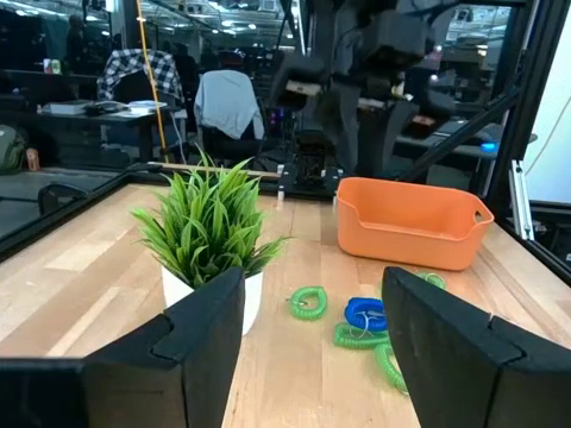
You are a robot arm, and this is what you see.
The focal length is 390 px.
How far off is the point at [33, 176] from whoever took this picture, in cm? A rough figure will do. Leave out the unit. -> 284
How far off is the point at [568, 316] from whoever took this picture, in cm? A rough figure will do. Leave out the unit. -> 44
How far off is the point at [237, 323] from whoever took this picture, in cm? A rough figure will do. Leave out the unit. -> 9
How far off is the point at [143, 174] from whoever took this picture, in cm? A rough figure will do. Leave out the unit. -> 77
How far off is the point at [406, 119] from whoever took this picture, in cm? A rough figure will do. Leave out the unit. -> 40
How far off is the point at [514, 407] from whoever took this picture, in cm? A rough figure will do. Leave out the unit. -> 6
